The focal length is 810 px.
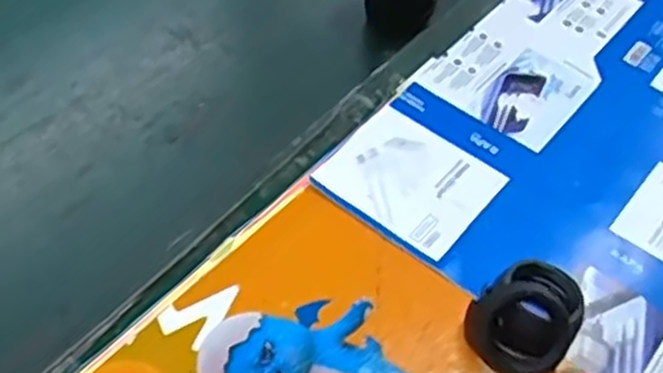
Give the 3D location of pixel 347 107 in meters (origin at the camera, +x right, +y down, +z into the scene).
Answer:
(0.014, -0.067, 0.683)

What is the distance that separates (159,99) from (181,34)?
0.091 meters

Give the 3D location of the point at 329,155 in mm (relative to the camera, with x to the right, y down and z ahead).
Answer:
(-2, -25, 638)

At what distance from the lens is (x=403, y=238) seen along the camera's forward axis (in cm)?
58.9

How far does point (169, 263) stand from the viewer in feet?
1.855

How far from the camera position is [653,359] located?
1.740 feet

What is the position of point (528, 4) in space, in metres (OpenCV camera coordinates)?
(0.187, -0.173, 0.766)

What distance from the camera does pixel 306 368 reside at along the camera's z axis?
1.720ft

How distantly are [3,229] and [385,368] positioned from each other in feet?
0.972

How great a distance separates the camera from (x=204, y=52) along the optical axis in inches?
29.05

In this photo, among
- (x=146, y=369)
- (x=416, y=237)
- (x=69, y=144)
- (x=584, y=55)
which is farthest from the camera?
(x=584, y=55)

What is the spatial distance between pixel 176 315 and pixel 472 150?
26.6 centimetres

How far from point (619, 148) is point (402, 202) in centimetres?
19.2

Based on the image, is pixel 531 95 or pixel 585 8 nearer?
pixel 531 95

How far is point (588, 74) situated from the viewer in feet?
2.314

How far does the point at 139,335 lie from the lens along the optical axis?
53.6cm

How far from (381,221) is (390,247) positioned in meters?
0.025

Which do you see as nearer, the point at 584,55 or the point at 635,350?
the point at 635,350

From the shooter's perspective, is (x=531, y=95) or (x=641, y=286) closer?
(x=641, y=286)

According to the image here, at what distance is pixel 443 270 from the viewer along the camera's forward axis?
574 mm

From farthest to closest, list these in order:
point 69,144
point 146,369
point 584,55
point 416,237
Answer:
point 584,55, point 69,144, point 416,237, point 146,369

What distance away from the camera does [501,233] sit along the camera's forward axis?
595 mm

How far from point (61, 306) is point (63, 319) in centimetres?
1.0
